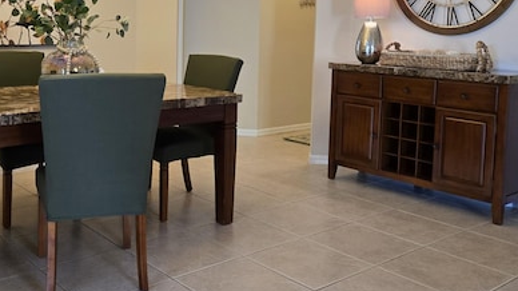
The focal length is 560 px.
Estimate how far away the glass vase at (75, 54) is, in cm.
292.0
